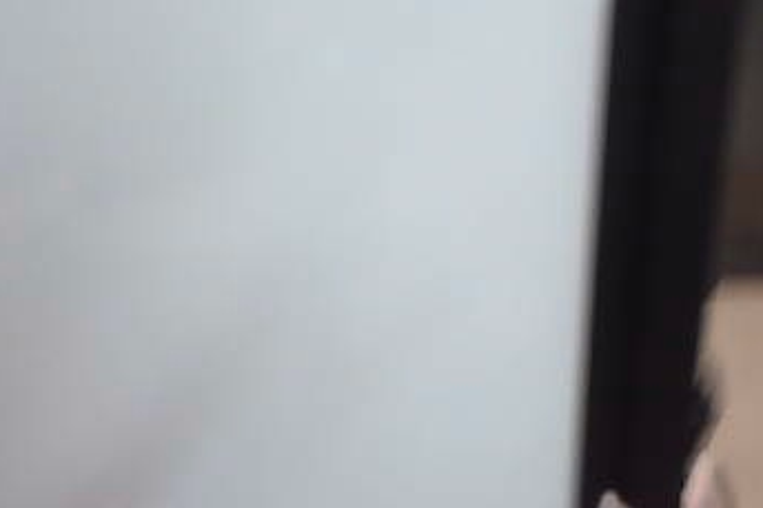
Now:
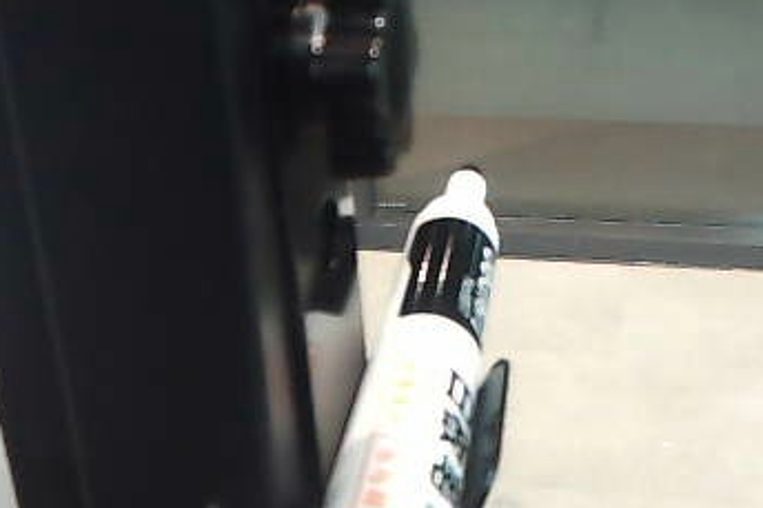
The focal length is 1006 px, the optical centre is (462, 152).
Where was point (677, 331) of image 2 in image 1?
hidden
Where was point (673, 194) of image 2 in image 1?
hidden
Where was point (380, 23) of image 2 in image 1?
moved
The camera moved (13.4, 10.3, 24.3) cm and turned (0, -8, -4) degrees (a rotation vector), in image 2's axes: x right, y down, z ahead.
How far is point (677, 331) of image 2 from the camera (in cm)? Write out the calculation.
Same point in image 1: hidden, so can't triangulate
Estimated depth ≈ 166.3 cm
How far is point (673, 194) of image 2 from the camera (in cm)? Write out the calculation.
Same point in image 1: hidden, so can't triangulate
Estimated depth ≈ 183.9 cm
